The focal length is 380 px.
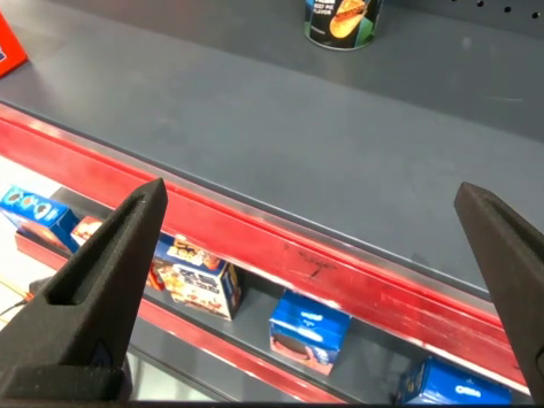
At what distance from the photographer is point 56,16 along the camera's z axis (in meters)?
0.409

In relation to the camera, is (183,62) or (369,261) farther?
(183,62)

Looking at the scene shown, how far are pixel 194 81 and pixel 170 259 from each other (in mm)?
257

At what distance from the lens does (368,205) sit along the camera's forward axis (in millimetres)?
258

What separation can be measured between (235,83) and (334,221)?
0.166 meters

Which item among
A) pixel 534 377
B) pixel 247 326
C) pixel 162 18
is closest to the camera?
pixel 534 377

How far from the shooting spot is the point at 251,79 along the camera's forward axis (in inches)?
13.45

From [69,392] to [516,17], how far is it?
0.467 meters

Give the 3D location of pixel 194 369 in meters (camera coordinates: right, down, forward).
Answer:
(-0.183, 0.399, 0.909)

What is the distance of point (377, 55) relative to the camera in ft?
1.188

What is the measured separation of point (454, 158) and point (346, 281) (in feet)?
0.423

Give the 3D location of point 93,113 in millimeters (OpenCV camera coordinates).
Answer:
(-146, -75, 314)

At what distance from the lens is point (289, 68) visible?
0.352m

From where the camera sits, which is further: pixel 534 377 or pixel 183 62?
pixel 183 62

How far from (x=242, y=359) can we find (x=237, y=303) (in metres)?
0.086

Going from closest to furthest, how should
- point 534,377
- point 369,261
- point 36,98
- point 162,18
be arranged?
point 534,377 < point 369,261 < point 36,98 < point 162,18

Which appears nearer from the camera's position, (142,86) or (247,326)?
(142,86)

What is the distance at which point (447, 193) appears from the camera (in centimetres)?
26.4

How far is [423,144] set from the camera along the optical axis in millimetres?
292

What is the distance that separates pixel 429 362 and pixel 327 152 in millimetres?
292

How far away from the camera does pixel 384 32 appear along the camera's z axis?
1.269 feet

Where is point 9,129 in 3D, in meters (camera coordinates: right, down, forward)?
(-0.222, -0.064, 0.326)

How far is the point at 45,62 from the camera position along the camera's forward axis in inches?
14.01
